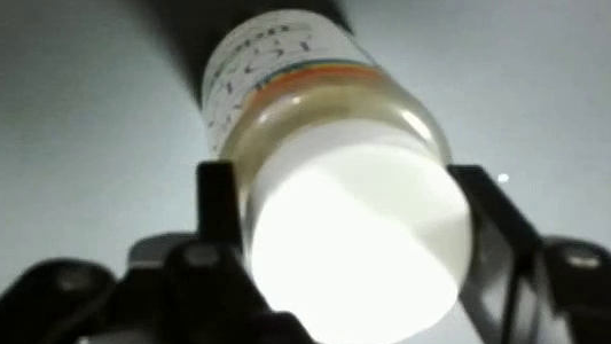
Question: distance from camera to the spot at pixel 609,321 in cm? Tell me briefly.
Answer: 10.9 cm from the camera.

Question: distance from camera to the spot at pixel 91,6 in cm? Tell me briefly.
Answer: 23.6 cm from the camera.

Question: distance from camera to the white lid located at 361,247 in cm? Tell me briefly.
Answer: 15.2 cm from the camera.

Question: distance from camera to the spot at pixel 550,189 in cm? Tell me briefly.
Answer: 28.2 cm from the camera.

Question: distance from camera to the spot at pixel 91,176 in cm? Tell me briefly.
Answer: 25.5 cm from the camera.

